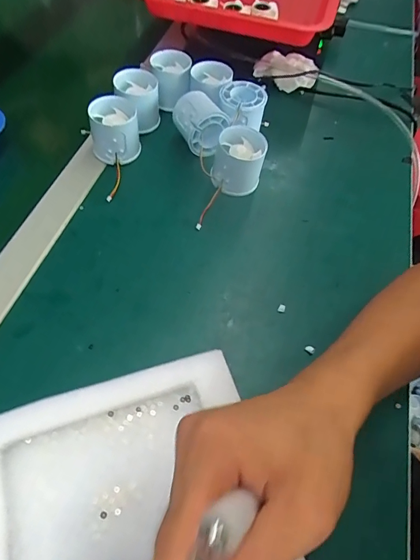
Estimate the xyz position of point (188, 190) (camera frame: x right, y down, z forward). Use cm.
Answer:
(-2.4, -10.0, 43.7)

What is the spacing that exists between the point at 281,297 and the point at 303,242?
7.7 cm

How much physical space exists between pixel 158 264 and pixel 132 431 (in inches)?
6.25

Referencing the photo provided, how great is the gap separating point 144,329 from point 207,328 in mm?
56

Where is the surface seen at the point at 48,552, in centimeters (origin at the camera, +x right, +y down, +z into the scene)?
(-9.9, 16.7, 23.8)

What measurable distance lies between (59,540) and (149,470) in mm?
66

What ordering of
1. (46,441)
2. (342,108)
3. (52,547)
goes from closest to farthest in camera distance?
(52,547), (46,441), (342,108)

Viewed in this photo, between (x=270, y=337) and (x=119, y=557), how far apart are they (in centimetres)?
19.2

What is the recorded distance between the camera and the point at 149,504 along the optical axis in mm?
258

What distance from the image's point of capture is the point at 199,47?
56.8cm

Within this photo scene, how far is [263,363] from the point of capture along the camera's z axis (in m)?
0.332

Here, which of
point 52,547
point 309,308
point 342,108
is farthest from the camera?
point 342,108

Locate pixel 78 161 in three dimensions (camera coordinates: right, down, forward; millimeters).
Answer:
(-149, -134, 441)

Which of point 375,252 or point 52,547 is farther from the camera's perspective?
point 375,252

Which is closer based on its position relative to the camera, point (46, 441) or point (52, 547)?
point (52, 547)

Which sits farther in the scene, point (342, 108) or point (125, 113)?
point (342, 108)

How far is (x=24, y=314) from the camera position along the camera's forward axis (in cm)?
33.4

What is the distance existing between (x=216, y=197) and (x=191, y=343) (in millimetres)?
168

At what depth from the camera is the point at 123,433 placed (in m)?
0.279

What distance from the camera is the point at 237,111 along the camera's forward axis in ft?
1.430

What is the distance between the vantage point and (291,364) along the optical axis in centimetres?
33.1

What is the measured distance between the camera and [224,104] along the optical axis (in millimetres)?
435

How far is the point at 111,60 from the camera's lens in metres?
1.360
